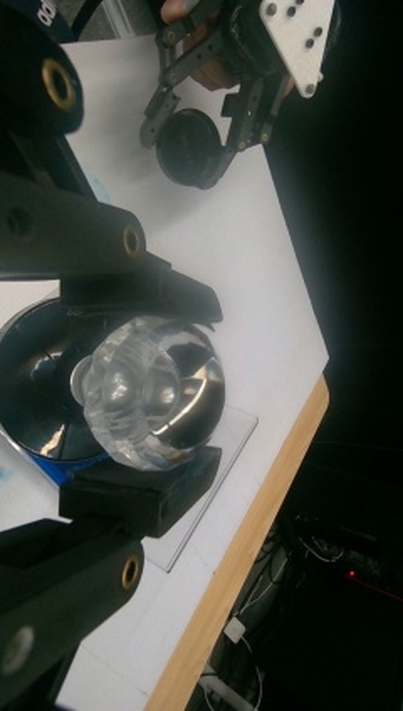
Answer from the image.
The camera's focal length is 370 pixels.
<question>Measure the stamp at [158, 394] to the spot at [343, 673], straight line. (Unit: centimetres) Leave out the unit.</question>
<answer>187.8</answer>
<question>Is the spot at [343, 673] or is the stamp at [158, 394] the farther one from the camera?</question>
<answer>spot at [343, 673]</answer>
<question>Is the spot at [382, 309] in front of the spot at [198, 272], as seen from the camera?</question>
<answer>No.</answer>
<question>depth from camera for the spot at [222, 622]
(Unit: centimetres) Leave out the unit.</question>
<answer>45.3</answer>
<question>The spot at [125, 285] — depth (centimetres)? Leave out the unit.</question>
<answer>7.6</answer>
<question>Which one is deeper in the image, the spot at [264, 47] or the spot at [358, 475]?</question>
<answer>spot at [358, 475]</answer>
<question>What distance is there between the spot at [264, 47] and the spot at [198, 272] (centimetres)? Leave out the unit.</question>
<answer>19.2</answer>
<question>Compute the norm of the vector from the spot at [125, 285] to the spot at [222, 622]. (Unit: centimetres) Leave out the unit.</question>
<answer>51.6</answer>
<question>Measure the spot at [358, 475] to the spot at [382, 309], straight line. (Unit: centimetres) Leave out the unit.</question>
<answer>65.3</answer>
